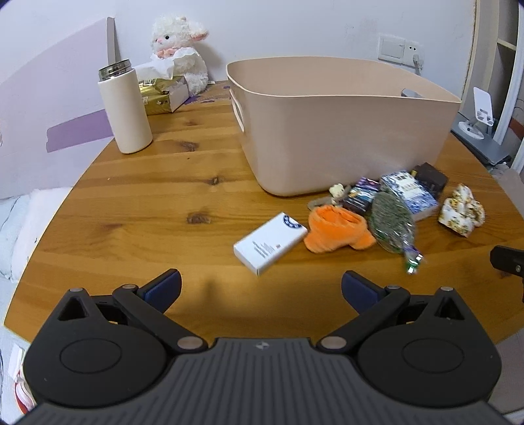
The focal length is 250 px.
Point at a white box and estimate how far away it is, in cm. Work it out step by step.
Pixel: (264, 245)
Opposite edges: (258, 227), (282, 255)
Size in pixels = sqrt((282 - 258)**2 + (255 - 227)**2) = 37 px
Physical size ~ 3.2 cm
Depth = focal length * physical size / size in pixels = 250 * 3.2 / 37 = 21.6 cm
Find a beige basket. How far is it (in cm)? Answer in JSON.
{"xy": [319, 123], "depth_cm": 19.0}
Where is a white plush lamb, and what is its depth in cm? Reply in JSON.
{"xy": [175, 34], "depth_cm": 44.9}
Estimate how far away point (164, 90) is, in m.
0.442
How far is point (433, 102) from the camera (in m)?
0.193
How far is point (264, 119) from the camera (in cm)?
19.1
